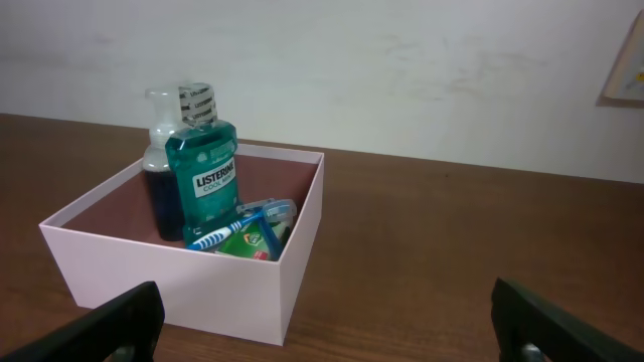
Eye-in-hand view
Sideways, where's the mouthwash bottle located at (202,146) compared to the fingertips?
Looks like 113 millimeters left.
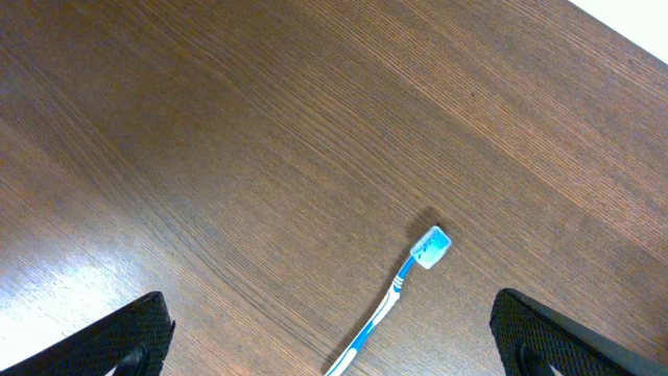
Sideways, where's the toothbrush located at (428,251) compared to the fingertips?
Looks like 87 millimeters right.
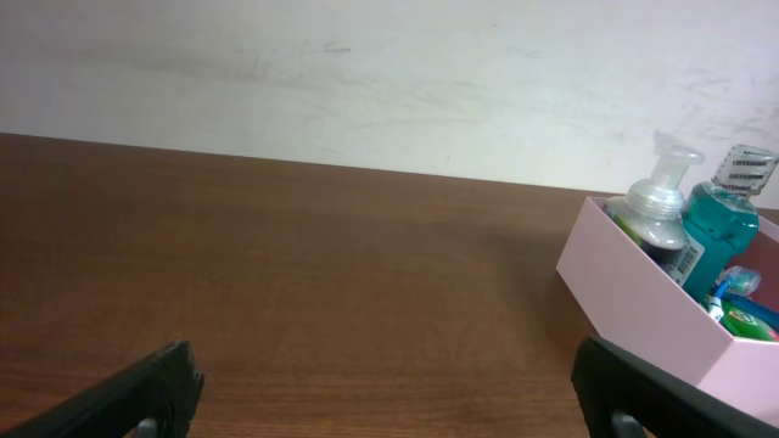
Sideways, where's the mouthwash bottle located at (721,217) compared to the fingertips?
Looks like 267 millimeters right.
